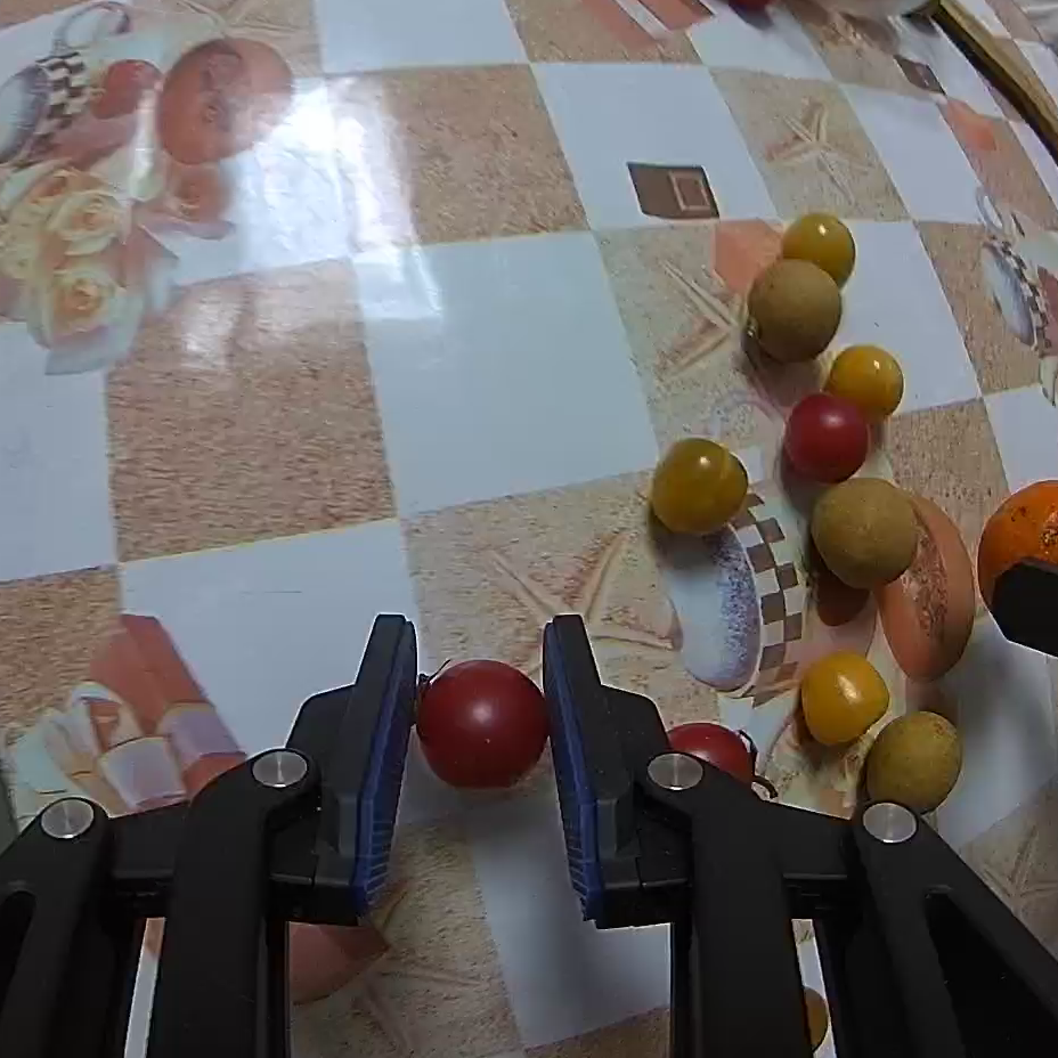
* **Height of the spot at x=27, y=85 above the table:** 0.0 cm
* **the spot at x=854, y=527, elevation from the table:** 1.9 cm
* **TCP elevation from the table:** 1.8 cm
